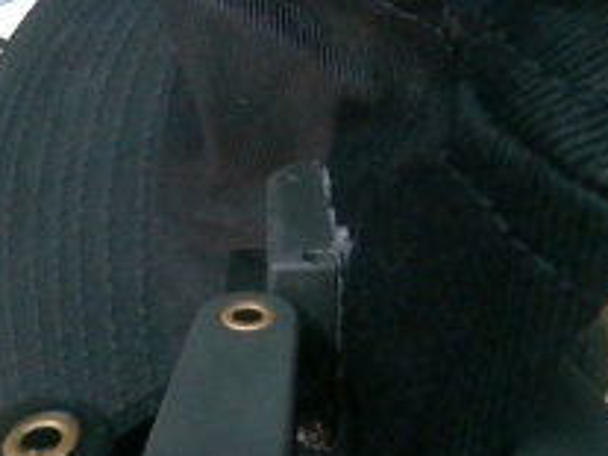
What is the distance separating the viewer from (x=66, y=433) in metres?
0.06

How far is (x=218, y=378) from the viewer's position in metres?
0.07

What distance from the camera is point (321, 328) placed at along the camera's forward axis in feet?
0.29

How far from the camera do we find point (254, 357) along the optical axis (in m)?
0.07

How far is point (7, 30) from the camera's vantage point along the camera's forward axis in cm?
58.3

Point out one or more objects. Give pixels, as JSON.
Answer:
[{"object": "cloth", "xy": [465, 201]}]

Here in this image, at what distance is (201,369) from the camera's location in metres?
0.07
